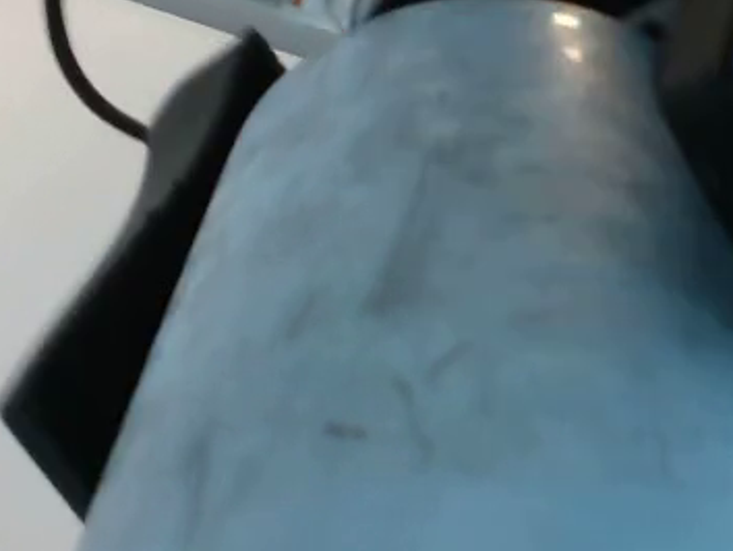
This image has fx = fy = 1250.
Give me the range from the camera to the spot at 139,469. The spot at 139,469 sits about 10.5 cm away.
Out of the spot at 191,500 and the spot at 88,460, which one is the farther away? My answer is the spot at 88,460.
Farther one, the spot at 481,541 or the spot at 220,274? I think the spot at 220,274.
How far is the spot at 584,382 from me, looking through this camera? Approximately 8.5 cm.
In three-dimensional space, how far apart are the spot at 220,274 and the spot at 191,500? About 2.5 cm.
Judging from the image, how far is the spot at 481,541 from the spot at 88,460? Around 7.5 cm, point to point.
So how far away from us is the spot at 589,481 in this picture? The spot at 589,481 sits about 8.7 cm away.
